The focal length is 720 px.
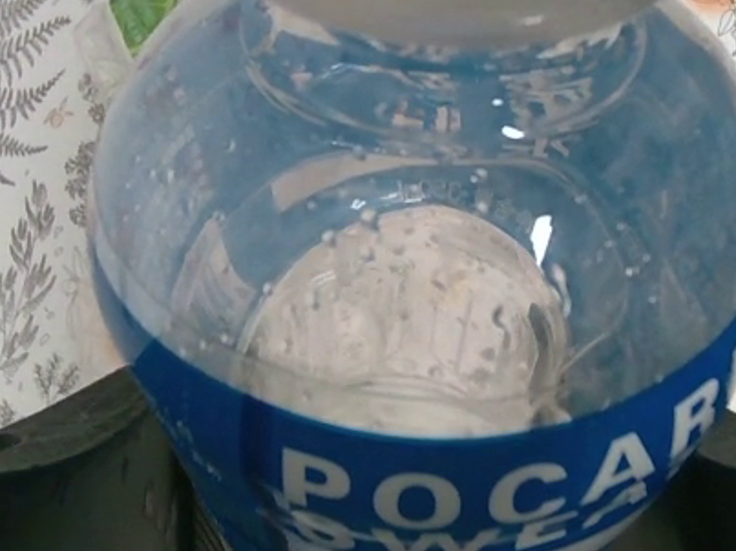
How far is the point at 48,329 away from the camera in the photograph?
39.1cm

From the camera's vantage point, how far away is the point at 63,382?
1.274 ft

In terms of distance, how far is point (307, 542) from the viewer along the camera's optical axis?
6.1 centimetres

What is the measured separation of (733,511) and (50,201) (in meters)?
0.398

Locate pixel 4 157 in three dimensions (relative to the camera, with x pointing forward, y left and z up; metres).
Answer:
(0.400, 0.203, 0.066)

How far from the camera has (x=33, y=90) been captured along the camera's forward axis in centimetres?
39.5

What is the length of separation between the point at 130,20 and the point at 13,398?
0.216 m

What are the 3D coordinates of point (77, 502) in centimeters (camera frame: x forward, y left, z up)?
(6.9, 2.7, -2.1)

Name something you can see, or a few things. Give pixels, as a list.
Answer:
- blue-label bottle (431, 329)

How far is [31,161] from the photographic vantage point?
39.5cm

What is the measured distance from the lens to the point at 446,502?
5.4 centimetres

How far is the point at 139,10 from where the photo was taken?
1.024 ft

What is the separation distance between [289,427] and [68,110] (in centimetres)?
38.3

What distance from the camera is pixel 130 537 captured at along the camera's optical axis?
3.27 inches
